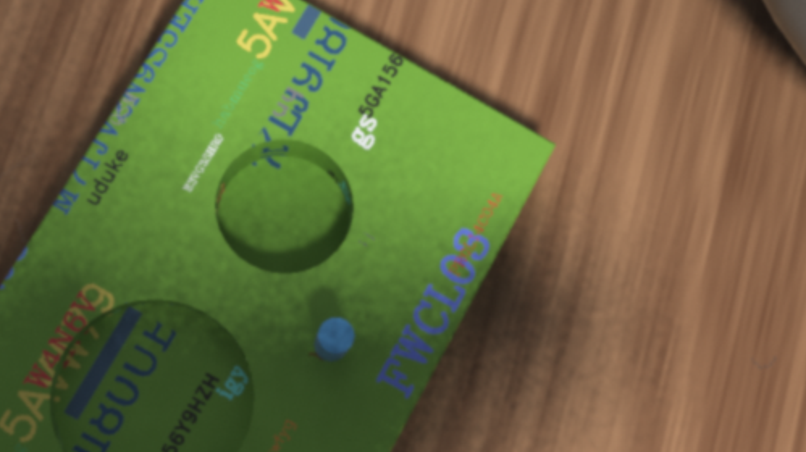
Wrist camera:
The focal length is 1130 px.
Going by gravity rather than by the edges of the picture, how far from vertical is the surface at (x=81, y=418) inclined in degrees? 90
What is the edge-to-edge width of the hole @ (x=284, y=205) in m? 0.026
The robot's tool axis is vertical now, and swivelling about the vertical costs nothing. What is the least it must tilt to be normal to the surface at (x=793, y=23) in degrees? 73
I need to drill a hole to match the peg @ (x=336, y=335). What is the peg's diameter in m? 0.006
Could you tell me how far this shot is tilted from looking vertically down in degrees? 14
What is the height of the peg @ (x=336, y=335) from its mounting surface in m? 0.014
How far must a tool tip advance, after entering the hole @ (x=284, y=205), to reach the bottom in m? 0.012
